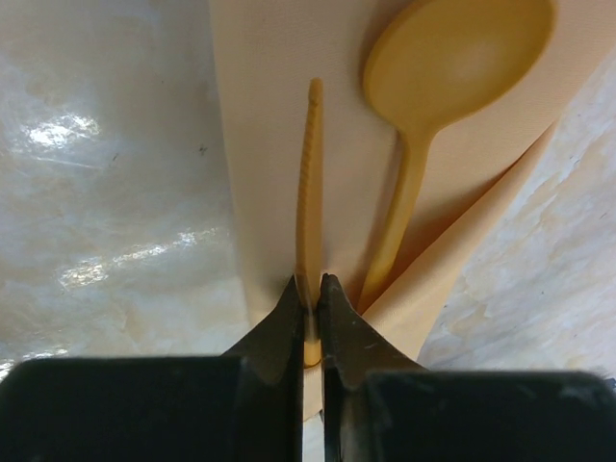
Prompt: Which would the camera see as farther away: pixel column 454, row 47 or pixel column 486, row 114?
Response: pixel column 486, row 114

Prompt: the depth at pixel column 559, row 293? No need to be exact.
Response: 11 inches

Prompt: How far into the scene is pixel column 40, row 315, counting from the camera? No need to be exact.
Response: 5 inches

